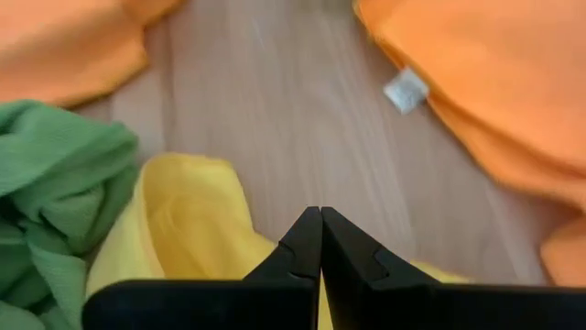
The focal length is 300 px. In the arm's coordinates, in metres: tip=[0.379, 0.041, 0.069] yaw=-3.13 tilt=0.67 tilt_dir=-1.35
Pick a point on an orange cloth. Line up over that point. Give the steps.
Orange cloth: pixel (71, 49)
Where the gripper would land: (332, 232)
Gap right in the picture ≈ -0.168 m
Gap up in the picture ≈ 0.119 m
Picture right, in the arm's axes = (cos(yaw), sin(yaw)) = (cos(-3.13), sin(-3.13)) = (-1.000, -0.012)
Picture up, in the arm's axes = (-sin(yaw), cos(yaw)) = (0.012, -1.000)
Move = gap right * picture right + gap up * picture up = -0.168 * (-1.000, -0.012) + 0.119 * (0.012, -1.000) = (0.169, -0.117) m
Goal = tip + move = (0.379, 0.041) + (0.169, -0.117) = (0.548, -0.076) m
Distance to move = sqrt(0.169^2 + (-0.117)^2) = 0.206 m
Lined up already (within 0.02 m)? 0.206 >= 0.02, so no
